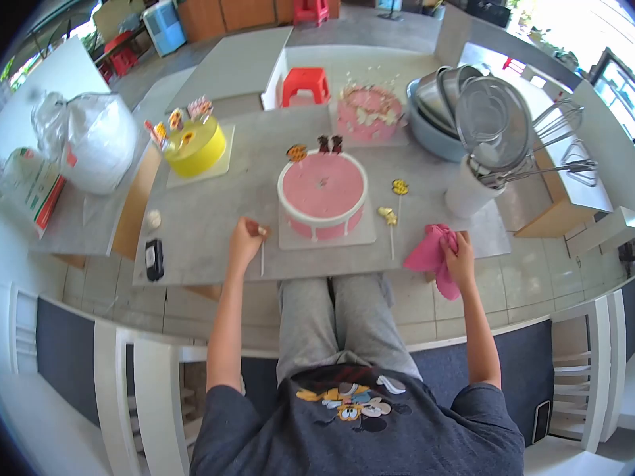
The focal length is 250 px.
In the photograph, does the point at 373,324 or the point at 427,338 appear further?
the point at 427,338

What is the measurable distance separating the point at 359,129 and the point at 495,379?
0.635m

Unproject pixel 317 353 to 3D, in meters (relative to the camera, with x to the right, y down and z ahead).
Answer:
(-0.002, 0.238, 0.466)

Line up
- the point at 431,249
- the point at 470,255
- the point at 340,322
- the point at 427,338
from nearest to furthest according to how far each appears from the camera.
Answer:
the point at 470,255, the point at 431,249, the point at 340,322, the point at 427,338

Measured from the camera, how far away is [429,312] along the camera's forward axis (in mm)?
893

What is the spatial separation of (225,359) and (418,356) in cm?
51.1

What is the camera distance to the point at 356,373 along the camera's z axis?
38.3 centimetres

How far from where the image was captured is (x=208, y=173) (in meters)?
0.617

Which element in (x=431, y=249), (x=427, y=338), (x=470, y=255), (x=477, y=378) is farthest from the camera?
(x=427, y=338)

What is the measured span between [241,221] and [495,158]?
54.2 cm

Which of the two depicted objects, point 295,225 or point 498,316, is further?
point 498,316

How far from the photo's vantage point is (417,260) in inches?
18.92

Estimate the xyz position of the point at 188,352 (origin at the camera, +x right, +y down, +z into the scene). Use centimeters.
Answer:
(-30.0, 25.6, 45.6)

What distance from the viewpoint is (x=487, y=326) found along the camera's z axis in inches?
13.88

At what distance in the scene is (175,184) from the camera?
0.620m

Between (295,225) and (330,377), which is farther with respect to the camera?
(295,225)

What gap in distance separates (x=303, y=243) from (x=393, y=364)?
324 mm

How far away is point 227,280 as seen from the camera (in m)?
0.412

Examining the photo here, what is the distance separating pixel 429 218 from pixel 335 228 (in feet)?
0.740

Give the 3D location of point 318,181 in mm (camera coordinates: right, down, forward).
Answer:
(2, -111, 477)

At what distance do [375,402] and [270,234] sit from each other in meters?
0.394

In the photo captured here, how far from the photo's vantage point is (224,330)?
36.7 cm

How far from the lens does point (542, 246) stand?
3.143 ft
